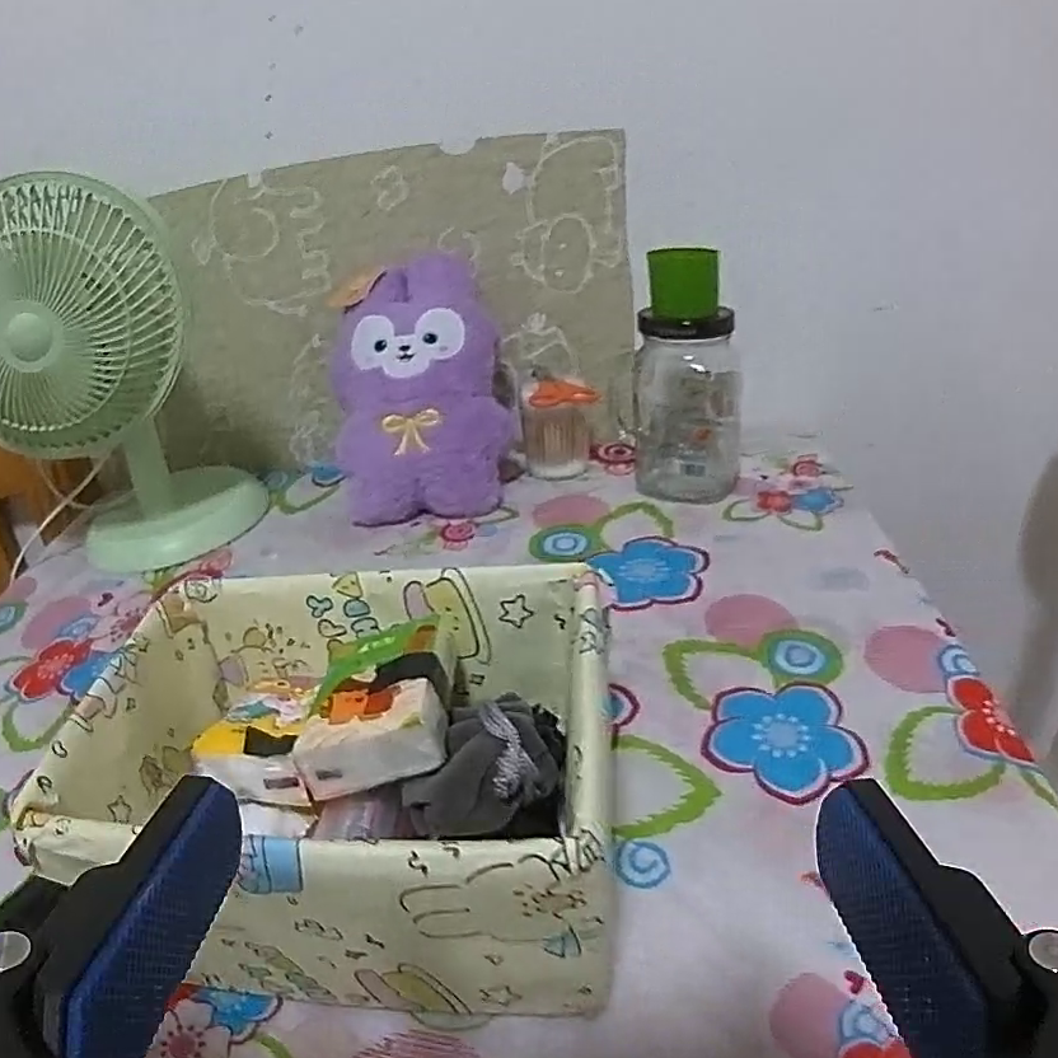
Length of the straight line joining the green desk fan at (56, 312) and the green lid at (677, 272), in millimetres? 422 millimetres
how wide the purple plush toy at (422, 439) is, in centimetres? 12.4 centimetres or so.
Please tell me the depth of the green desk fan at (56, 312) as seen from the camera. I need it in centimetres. 42.8 centimetres.
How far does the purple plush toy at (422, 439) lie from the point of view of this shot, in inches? The purple plush toy at (422, 439) sits about 22.4 inches away.
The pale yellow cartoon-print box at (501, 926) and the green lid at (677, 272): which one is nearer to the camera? The pale yellow cartoon-print box sits closer.
